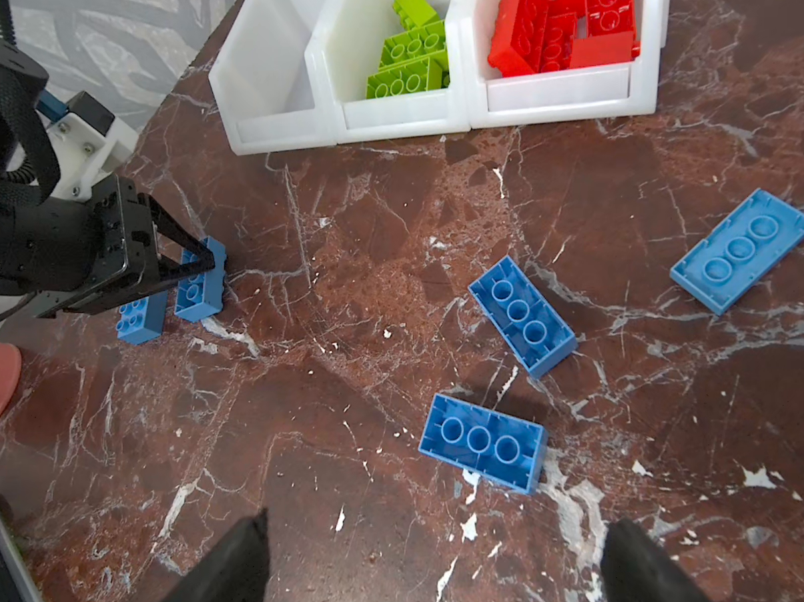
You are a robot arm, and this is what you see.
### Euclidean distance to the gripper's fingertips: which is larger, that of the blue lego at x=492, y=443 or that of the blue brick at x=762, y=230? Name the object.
The blue brick

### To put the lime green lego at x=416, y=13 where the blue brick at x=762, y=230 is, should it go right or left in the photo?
Right

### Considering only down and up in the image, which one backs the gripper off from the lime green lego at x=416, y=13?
Down

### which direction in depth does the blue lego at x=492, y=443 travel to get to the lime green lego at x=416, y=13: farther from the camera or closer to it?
Farther

